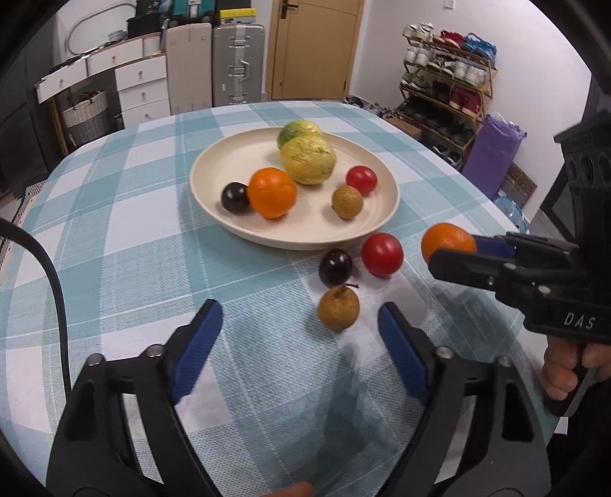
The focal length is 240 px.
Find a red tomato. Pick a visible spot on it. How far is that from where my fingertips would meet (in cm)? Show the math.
Where the fingertips would meet: pixel (298, 300), depth ≈ 13.1 cm
Red tomato: pixel (382, 250), depth ≈ 15.3 cm
Ahead = object depth - fingertip depth = 15.3 - 13.1 = 2.2 cm
Right of the fingertips ≈ 5.8 cm
Down from the fingertips ≈ -2.7 cm
Straight-line distance = √(ahead² + right² + down²) = √(2.2² + 5.8² + (-2.7)²) = 6.8 cm
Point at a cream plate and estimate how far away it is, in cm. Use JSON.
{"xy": [310, 226], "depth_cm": 19.3}
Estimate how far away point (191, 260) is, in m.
0.162
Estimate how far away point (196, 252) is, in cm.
16.8
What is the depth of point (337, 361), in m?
0.125
